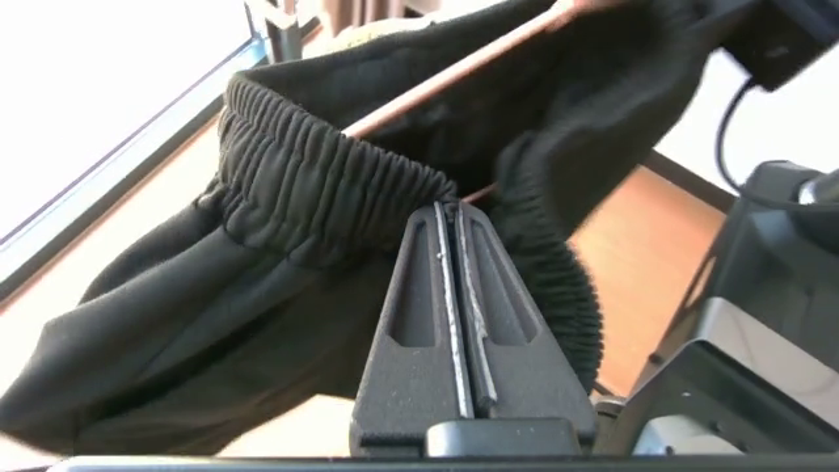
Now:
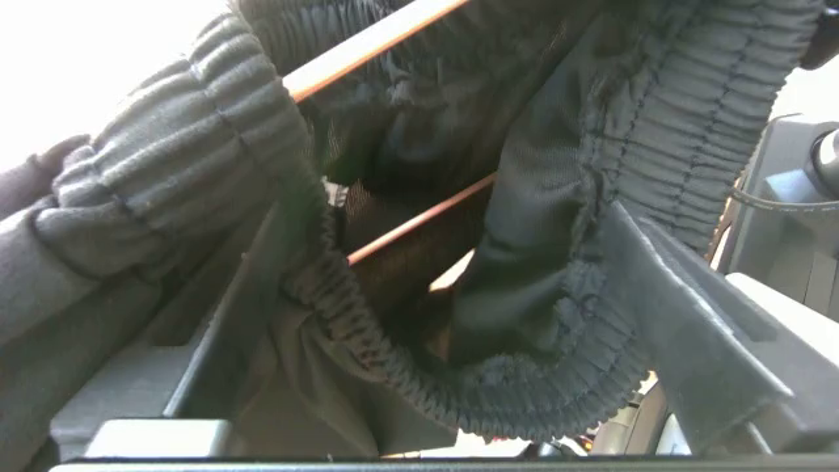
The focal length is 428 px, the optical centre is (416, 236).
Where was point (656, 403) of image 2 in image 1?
[637, 410]
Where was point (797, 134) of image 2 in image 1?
[782, 178]
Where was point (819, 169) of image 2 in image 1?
[799, 211]
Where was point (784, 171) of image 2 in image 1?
[768, 210]
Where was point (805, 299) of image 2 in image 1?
[778, 329]
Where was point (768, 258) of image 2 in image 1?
[748, 288]
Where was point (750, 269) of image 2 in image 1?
[731, 295]
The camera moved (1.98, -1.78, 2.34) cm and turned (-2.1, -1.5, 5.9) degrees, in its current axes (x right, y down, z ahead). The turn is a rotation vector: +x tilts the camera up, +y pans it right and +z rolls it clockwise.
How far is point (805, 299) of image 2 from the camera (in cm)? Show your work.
Match in image 1: (778, 329)
Lens distortion: small
Corrected for the turn = (778, 329) rotated by (2.1, 1.5, -5.9) degrees = (803, 276)
Parallax in y = 276 - 299 = -23 px
Pixels from centre = 276 - 236 = 40 px
Depth = (focal length * move down - pixels from centre * move ahead) / parallax = (428 * (-1.78) - 40 * 2.34) / (-23) = (-761.84 - 93.6) / (-23) = -855.44 / (-23) = 37.2 cm
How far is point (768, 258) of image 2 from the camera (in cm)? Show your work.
Match in image 1: (748, 288)
Lens distortion: small
Corrected for the turn = (748, 288) rotated by (2.1, 1.5, -5.9) degrees = (768, 238)
Parallax in y = 238 - 258 = -20 px
Pixels from centre = 238 - 236 = 2 px
Depth = (focal length * move down - pixels from centre * move ahead) / parallax = (428 * (-1.78) - 2 * 2.34) / (-20) = (-761.84 - 4.68) / (-20) = -766.52 / (-20) = 38.3 cm
